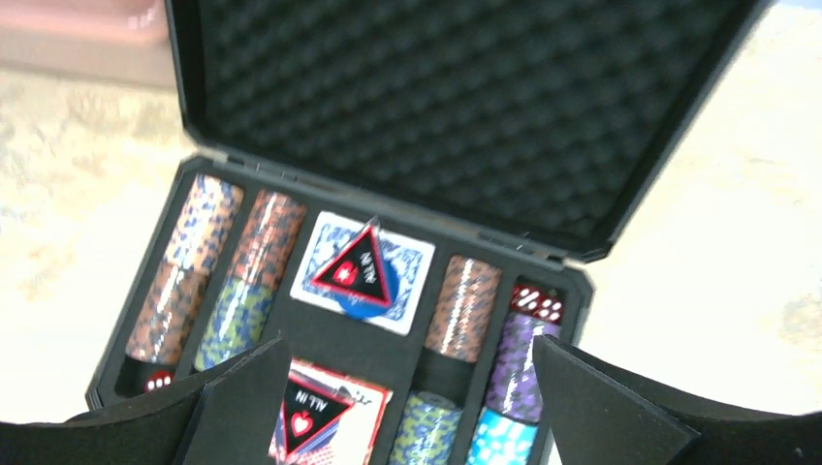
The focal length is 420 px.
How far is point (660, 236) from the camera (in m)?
0.367
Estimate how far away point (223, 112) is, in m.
0.325
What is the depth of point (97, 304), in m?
0.366
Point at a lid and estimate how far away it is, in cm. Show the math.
Position in the image: (497, 110)
Edges: (187, 130), (683, 130)
Span in pixels = 683 − 187 = 496 px
Real span ≈ 34.2 cm
Distance = focal length × real span ÷ span in pixels = 420 × 34.2 ÷ 496 = 29.0 cm
